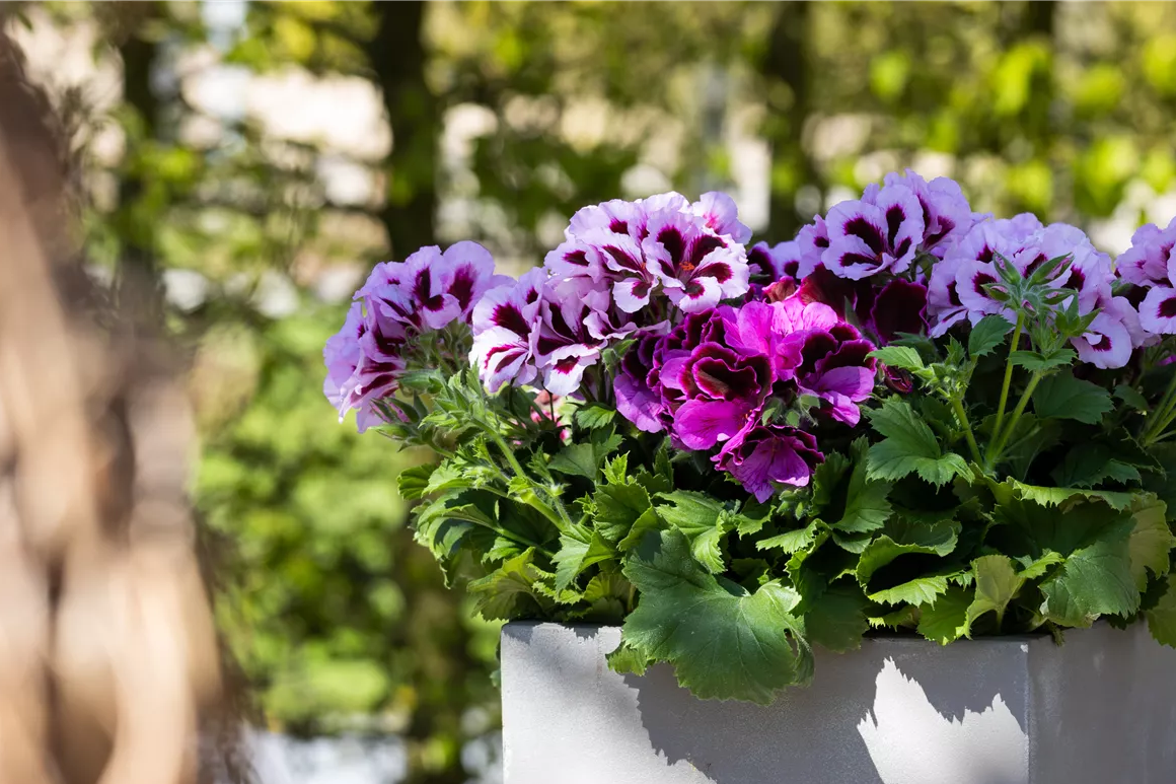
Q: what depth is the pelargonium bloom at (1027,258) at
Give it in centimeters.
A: Depth: 152.2 cm.
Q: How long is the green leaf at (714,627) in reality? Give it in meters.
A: Roughly 0.090 m at its longest.
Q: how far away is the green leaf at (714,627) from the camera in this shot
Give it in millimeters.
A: 1483 mm or so.
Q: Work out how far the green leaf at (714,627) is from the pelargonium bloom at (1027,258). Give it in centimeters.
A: Somewhere around 22.2 cm.
